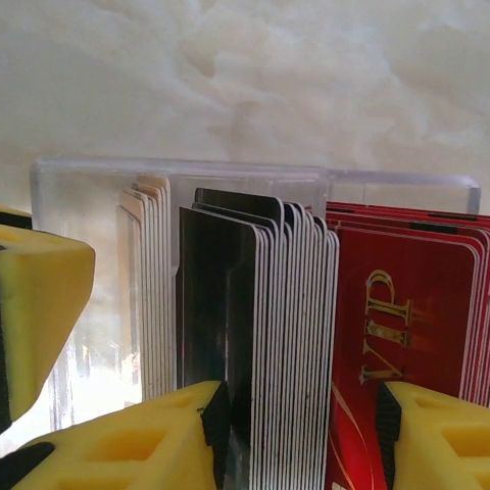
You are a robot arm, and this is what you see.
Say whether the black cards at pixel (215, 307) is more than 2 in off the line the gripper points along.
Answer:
No
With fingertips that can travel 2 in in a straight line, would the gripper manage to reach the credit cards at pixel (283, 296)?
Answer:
Yes
